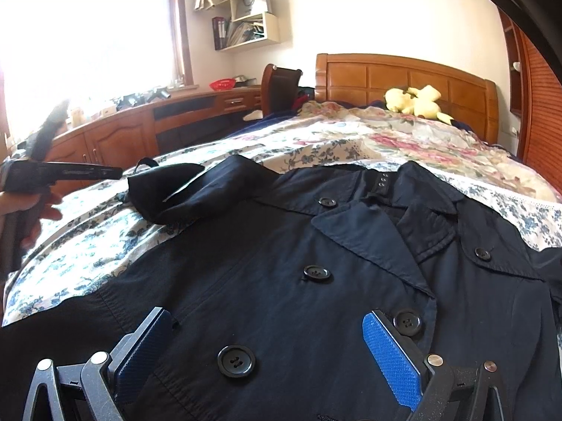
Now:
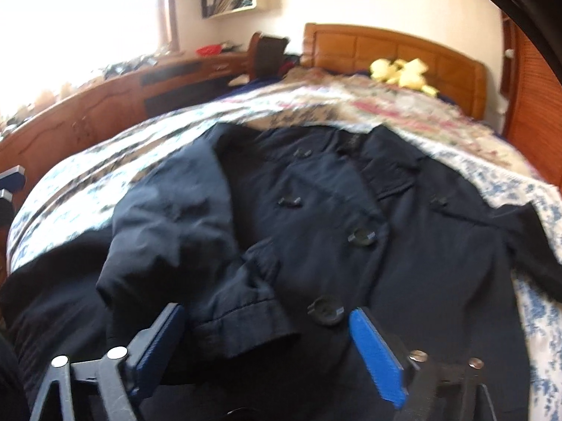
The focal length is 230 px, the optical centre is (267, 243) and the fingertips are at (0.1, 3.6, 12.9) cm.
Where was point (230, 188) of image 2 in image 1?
[241, 252]
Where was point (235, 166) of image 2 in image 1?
[249, 220]
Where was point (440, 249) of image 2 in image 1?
[491, 322]
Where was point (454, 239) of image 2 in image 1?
[504, 304]
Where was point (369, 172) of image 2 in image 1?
[406, 226]
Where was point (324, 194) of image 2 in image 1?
[357, 259]
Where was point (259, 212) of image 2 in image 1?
[279, 290]
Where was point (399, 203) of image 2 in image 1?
[442, 264]
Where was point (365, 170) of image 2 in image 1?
[401, 222]
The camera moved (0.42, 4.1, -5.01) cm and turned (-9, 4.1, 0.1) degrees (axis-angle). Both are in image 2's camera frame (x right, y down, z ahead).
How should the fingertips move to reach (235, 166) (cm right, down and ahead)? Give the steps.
Same point in image 1: (249, 220)
Lens distortion: too large to triangulate
Depth ≈ 31.6 cm
Right of the camera ≈ -4.6 cm
Down from the camera ≈ -11.1 cm
From the fingertips = (right, down, depth) − fingertips = (-4.6, -11.1, 31.6) − (0.1, 3.6, 12.9) = (-4.7, -14.7, 18.7) cm
Would closing now pinch that exact spot? no
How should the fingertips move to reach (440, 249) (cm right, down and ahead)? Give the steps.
Same point in image 1: (491, 322)
Lens distortion: too large to triangulate
Depth ≈ 18.6 cm
Right of the camera ≈ 17.7 cm
Down from the camera ≈ 0.6 cm
From the fingertips = (right, down, depth) − fingertips = (17.7, 0.6, 18.6) − (0.1, 3.6, 12.9) = (17.6, -3.0, 5.7) cm
Would closing now pinch that exact spot? no
